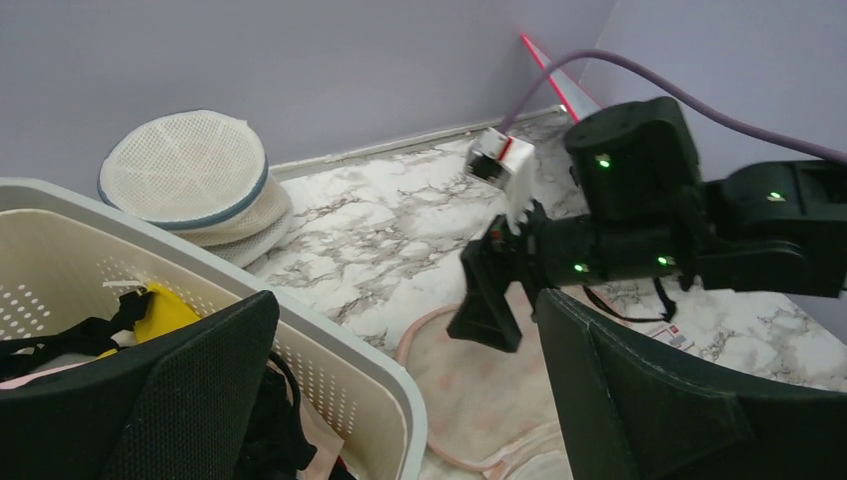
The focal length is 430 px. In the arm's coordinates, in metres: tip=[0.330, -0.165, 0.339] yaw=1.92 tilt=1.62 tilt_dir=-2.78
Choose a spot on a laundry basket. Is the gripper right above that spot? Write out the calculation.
Laundry basket: pixel (75, 245)
Spot straight below the gripper: below the image
Error right in the image ≈ -0.246 m
Error up in the image ≈ 0.146 m
Image right, in the arm's axes = (cos(yaw), sin(yaw)) = (cos(1.92), sin(1.92)) = (-0.342, 0.940)
Image up, in the arm's axes = (-sin(yaw), cos(yaw)) = (-0.940, -0.342)
Move = error right * image right + error up * image up = -0.246 * (-0.342, 0.940) + 0.146 * (-0.940, -0.342) = (-0.053, -0.281) m
Goal = tip + move = (0.330, -0.165) + (-0.053, -0.281) = (0.277, -0.446) m
Length of the move = sqrt((-0.053)^2 + (-0.281)^2) = 0.286 m
Lined up (within 0.02 m)? 0.286 >= 0.02, so no
